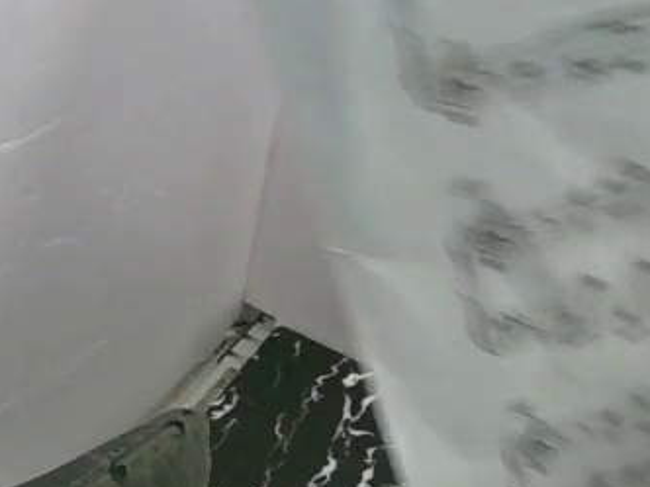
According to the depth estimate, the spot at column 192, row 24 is 58 cm from the camera.
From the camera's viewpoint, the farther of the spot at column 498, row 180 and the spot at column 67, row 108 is the spot at column 67, row 108.
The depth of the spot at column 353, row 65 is 12 cm.
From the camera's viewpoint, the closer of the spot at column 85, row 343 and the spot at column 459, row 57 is the spot at column 459, row 57.
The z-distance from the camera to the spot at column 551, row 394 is 14 cm.
